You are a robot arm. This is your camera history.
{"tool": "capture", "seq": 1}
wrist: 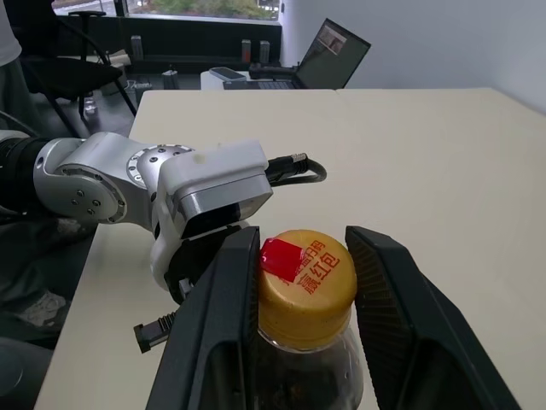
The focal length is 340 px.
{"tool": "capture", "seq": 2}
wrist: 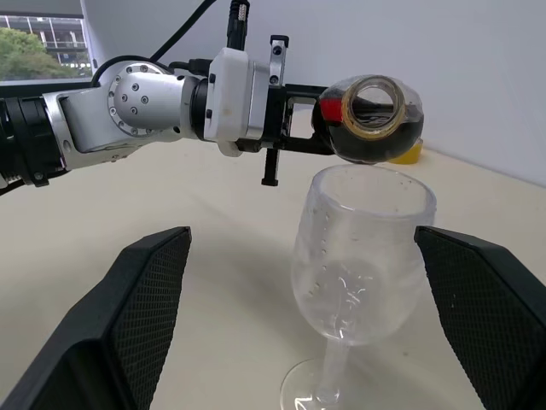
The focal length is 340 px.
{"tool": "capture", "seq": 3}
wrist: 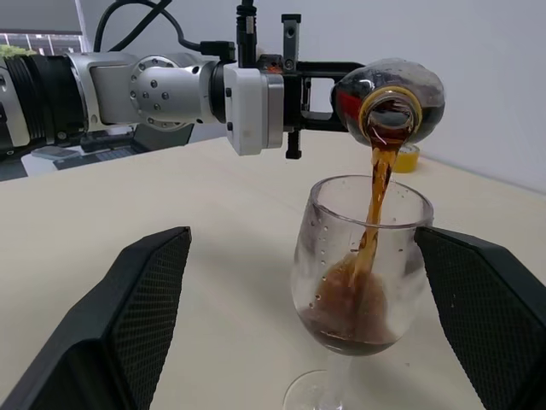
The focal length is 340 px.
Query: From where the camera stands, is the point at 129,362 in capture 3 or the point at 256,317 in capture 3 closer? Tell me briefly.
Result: The point at 129,362 in capture 3, it seems.
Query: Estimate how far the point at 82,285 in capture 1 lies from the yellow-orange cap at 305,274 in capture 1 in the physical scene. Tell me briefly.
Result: Looks like 29.5 cm.
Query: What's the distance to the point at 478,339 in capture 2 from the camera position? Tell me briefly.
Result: Somewhere near 7.3 cm.
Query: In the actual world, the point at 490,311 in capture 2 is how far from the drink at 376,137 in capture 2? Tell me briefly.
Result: Looks like 13.7 cm.
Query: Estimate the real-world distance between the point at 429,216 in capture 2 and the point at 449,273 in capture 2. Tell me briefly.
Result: 7.4 cm or so.
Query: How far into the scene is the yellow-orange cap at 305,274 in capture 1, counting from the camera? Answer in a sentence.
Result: The yellow-orange cap at 305,274 in capture 1 sits about 8.4 cm away.
